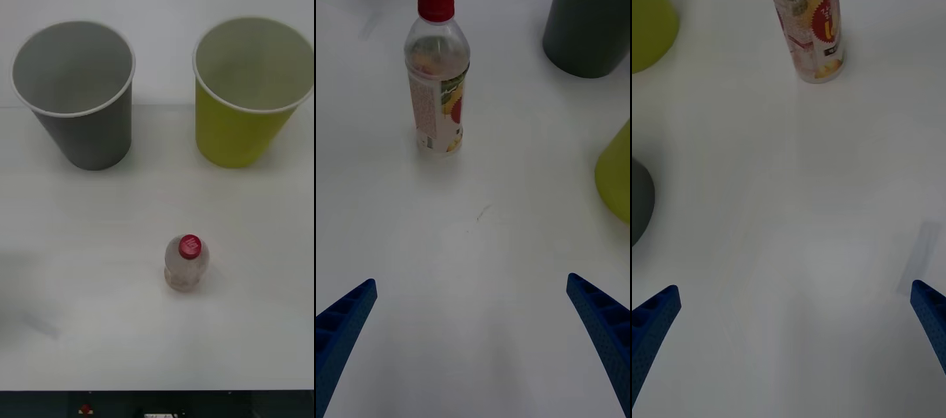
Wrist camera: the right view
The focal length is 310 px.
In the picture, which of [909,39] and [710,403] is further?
[909,39]

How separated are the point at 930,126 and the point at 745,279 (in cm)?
27.1

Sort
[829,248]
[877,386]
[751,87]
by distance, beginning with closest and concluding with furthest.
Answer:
[877,386] → [829,248] → [751,87]

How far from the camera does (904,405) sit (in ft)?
0.887

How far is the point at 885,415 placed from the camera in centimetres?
27.2

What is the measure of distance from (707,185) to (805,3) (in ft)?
0.750

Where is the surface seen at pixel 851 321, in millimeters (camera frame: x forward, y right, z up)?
(305, 62, -112)

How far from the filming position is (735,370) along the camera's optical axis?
0.318 m

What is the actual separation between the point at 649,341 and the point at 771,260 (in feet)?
0.723

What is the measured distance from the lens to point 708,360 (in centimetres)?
32.8

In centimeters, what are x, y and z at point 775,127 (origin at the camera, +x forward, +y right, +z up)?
(39.1, -1.8, 10.3)

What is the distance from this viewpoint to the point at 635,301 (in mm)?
374

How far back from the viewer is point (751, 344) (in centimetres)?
32.3

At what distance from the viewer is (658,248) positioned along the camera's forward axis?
1.268 feet

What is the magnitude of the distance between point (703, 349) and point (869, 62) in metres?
0.391

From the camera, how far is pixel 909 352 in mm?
283

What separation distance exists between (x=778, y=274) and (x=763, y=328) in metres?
0.057

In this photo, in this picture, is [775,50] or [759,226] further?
[775,50]

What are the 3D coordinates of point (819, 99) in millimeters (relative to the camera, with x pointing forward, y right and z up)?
(386, 39, 138)

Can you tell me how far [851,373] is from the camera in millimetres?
290

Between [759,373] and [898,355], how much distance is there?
5.42 inches

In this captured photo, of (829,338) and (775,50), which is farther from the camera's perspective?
(775,50)

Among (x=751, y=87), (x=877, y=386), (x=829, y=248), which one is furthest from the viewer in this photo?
(x=751, y=87)
